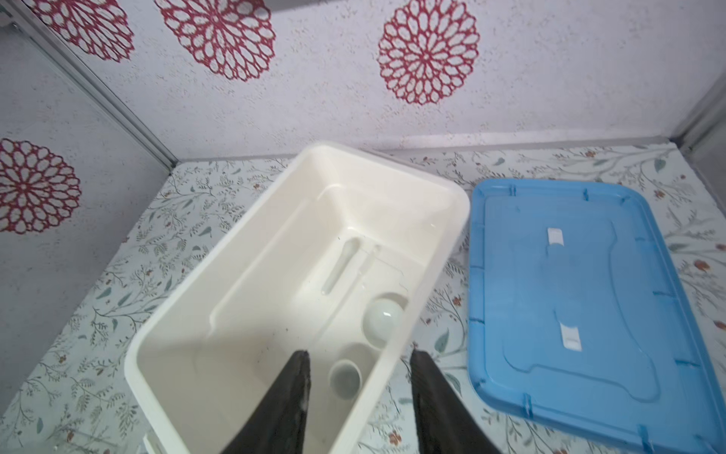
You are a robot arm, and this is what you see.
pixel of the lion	Not in the image
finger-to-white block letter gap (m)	Not in the image
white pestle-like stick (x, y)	x=342, y=267
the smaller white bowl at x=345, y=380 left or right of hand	left
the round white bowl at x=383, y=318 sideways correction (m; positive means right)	+0.036
